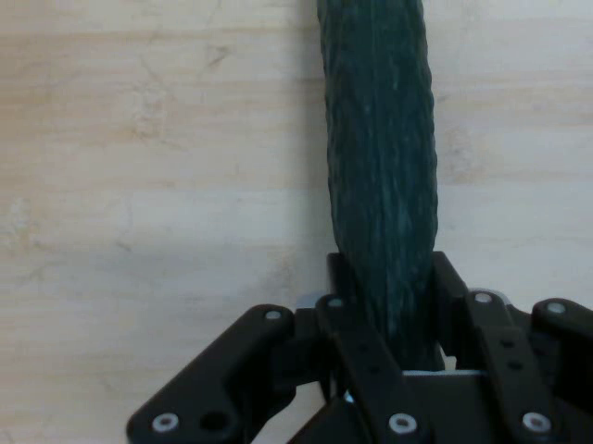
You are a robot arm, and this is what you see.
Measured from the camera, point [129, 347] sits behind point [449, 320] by 2.4 in.
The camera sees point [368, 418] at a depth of 3.8 in.
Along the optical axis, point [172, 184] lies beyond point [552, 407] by 5.3 in.
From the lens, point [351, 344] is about 4.8 in away.
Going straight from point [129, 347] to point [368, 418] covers 5.8 in.
